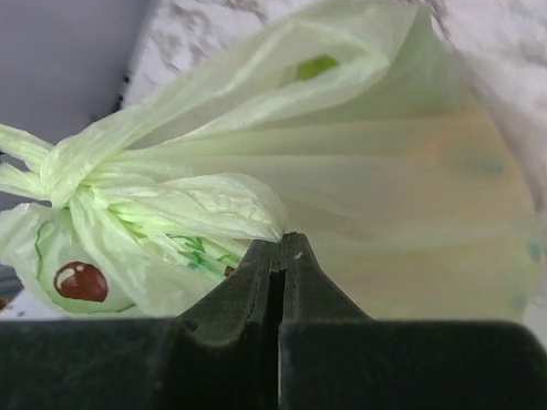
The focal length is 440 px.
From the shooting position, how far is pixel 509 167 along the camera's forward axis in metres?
0.282

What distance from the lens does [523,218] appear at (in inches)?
10.89

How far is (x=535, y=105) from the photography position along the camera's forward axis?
290 millimetres

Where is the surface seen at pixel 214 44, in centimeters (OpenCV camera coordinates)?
(-6.7, -18.2, 49.1)

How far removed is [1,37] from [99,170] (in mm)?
473

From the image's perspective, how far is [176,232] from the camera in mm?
161

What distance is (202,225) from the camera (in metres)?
0.154

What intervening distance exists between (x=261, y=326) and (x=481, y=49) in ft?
1.030

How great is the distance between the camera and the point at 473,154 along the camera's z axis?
26.4cm

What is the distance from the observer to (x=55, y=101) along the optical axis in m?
0.614

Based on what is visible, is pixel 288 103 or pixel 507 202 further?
pixel 507 202

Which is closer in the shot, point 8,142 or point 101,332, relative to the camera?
point 101,332

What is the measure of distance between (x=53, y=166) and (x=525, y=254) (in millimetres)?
276

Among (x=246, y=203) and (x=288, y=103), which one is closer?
(x=246, y=203)

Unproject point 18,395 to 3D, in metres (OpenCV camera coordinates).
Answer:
(-0.018, 0.014, 0.033)

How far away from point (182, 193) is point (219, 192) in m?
0.015

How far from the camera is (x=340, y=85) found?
0.193 metres

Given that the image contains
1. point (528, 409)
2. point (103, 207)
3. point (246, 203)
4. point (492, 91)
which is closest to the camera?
point (528, 409)

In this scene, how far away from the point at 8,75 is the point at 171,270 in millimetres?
517

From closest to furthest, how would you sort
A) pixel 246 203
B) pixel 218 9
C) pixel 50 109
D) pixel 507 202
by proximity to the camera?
1. pixel 246 203
2. pixel 507 202
3. pixel 218 9
4. pixel 50 109

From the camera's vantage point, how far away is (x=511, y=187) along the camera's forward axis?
0.278 metres

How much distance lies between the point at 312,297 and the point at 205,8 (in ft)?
1.594

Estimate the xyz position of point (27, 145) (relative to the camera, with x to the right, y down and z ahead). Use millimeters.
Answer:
(-111, -27, 201)
